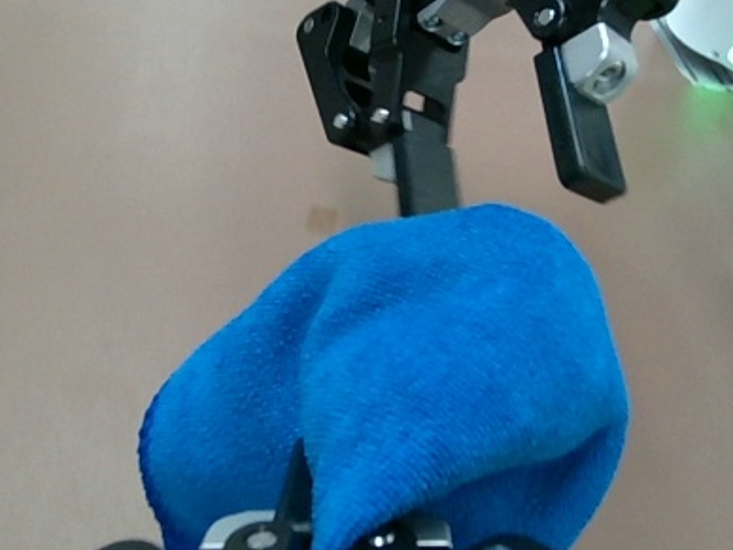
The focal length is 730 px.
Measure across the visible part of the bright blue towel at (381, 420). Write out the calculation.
Real span ~ 12.2 cm
Opposite edges: (156, 513), (607, 328)
Apparent span = sqrt((607 - 156)**2 + (513 - 328)**2) = 487 px
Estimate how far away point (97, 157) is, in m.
0.63
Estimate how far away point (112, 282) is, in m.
0.55
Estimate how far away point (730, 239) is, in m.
0.72
